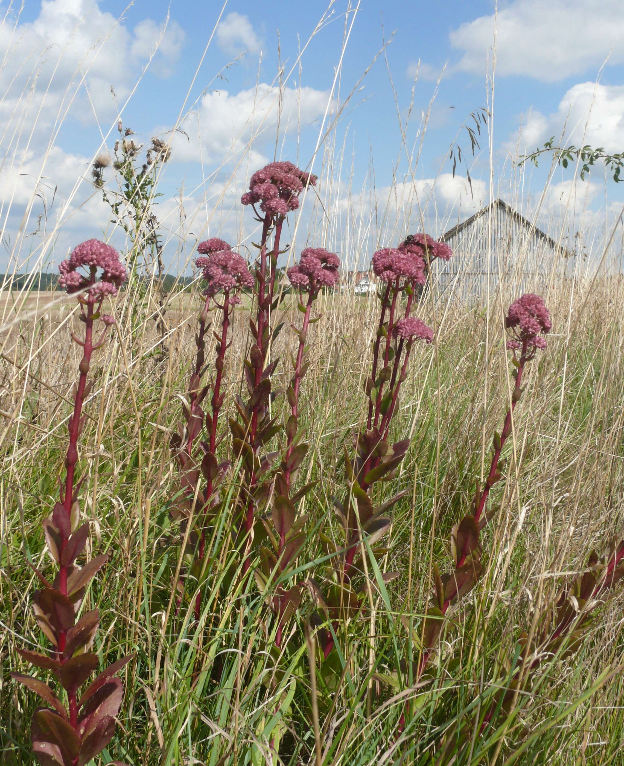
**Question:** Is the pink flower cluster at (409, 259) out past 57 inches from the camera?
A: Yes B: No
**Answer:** B

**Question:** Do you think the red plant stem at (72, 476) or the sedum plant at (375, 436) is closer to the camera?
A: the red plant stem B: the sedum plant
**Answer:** A

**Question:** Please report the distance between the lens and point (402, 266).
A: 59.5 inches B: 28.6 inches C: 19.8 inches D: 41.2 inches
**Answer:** B

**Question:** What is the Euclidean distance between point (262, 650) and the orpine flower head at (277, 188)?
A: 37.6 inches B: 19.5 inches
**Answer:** B

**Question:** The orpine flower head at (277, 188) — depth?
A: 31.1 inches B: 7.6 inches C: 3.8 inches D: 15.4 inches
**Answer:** A

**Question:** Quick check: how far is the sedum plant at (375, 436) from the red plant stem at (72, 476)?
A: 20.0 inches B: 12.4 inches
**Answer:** B

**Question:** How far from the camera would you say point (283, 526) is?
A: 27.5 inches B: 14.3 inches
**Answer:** A

